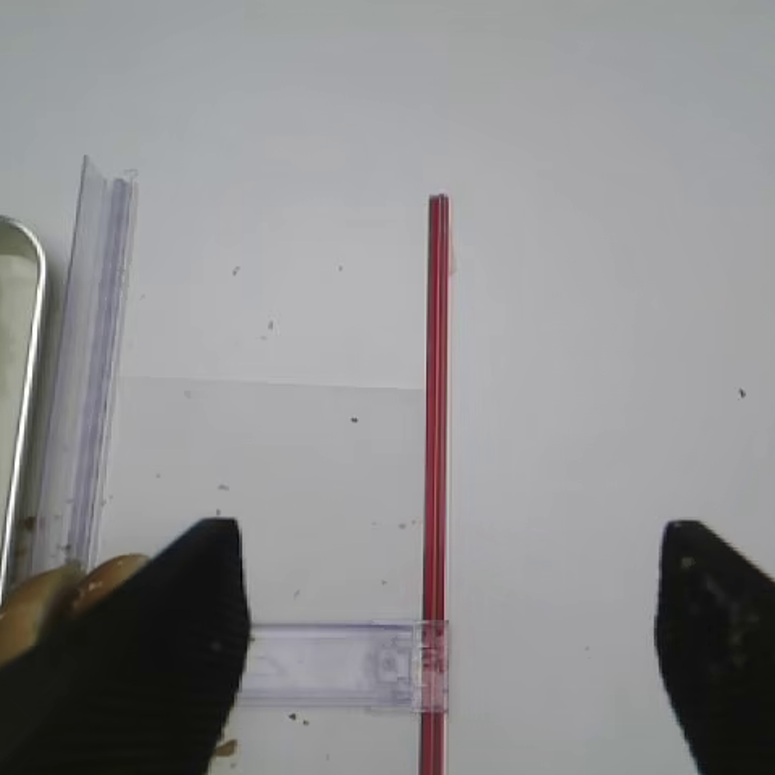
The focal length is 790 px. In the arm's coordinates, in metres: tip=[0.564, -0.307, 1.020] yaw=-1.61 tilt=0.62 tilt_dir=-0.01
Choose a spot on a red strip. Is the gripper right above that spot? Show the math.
Red strip: at (433, 722)
Going straight down, the gripper lands at: (459, 566)
Gap right in the picture ≈ -0.011 m
Gap up in the picture ≈ -0.066 m
Picture right, in the arm's axes = (cos(yaw), sin(yaw)) = (cos(-1.61), sin(-1.61)) = (-0.039, -0.999)
Picture up, in the arm's axes = (-sin(yaw), cos(yaw)) = (0.999, -0.039)
Move = gap right × picture right + gap up × picture up = -0.011 × (-0.039, -0.999) + (-0.066) × (0.999, -0.039) = (-0.066, 0.014) m
Goal = tip + move = (0.564, -0.307) + (-0.066, 0.014) = (0.498, -0.293) m
Length of the move = √((-0.066)² + 0.014²) = 0.067 m
Lined up (within 0.02 m)? 0.067 ≥ 0.02, so no
